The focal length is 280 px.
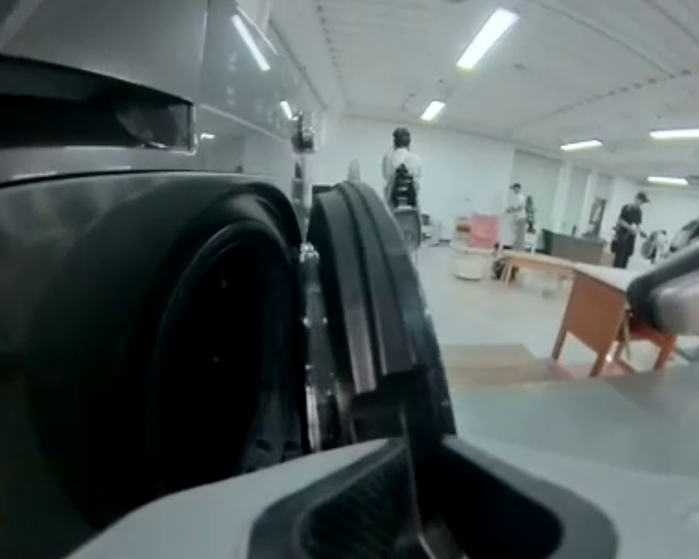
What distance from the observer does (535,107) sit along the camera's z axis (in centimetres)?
319.2

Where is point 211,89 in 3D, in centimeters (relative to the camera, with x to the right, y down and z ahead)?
(-9.3, -12.1, 15.9)

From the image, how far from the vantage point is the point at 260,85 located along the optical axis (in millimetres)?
227

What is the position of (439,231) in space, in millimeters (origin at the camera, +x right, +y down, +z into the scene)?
(1523, -846, 4556)

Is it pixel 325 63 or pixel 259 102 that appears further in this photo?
pixel 325 63

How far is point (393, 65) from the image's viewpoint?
308.5 centimetres

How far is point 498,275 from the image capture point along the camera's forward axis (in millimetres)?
3156

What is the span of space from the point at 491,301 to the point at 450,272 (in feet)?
3.289

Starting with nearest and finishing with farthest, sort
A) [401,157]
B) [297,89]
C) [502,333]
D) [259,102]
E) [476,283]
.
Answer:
1. [259,102]
2. [297,89]
3. [502,333]
4. [401,157]
5. [476,283]

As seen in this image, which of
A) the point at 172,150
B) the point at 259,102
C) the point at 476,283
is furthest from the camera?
the point at 476,283

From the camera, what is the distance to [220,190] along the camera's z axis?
18.7cm

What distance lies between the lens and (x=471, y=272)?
313.8cm

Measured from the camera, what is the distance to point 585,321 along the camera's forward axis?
3.390 feet

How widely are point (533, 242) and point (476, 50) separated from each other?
10.413 feet

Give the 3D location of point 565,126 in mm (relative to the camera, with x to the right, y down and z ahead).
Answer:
(3366, -2639, 3400)

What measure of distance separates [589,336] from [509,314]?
1133 millimetres

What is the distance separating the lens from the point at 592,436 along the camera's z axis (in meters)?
0.576

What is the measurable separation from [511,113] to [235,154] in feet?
16.363

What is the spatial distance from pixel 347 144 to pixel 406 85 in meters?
1.422

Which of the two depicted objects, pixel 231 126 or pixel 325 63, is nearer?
pixel 231 126

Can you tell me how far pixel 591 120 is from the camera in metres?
2.890

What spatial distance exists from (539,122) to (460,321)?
4051 millimetres

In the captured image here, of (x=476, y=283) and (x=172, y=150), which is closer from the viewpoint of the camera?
(x=172, y=150)
